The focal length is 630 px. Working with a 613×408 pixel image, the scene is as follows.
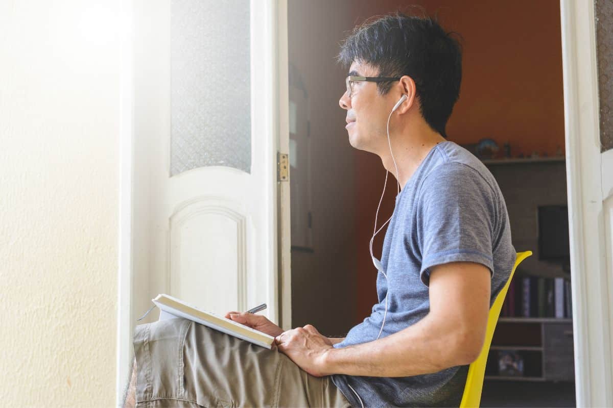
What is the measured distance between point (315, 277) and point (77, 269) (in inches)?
76.9

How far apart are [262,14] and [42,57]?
0.93 m

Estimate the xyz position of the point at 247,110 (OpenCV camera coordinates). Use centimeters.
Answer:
(-24, -37, 254)

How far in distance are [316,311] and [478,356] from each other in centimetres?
307

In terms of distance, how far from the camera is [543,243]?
180 inches

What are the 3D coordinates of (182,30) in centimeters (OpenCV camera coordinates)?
(-52, -73, 264)

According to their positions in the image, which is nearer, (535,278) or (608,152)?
(608,152)

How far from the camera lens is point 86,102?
2.61m

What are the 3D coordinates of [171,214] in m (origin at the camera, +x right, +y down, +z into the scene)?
(-0.55, 0.04, 2.57)

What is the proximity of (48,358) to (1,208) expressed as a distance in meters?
0.62

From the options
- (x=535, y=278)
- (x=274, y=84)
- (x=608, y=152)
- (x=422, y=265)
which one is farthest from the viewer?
(x=535, y=278)

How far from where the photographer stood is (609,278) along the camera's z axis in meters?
2.06

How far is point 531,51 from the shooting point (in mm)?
4891

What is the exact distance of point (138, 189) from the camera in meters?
2.54

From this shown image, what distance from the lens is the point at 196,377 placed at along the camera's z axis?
3.97ft

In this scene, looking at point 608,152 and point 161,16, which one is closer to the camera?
point 608,152

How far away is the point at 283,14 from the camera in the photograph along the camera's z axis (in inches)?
98.9

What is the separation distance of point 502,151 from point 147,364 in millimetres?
4109

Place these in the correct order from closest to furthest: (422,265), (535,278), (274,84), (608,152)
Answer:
(422,265)
(608,152)
(274,84)
(535,278)

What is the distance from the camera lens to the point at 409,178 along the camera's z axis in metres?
1.37

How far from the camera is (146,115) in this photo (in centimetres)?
261

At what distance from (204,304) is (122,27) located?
1.17 m
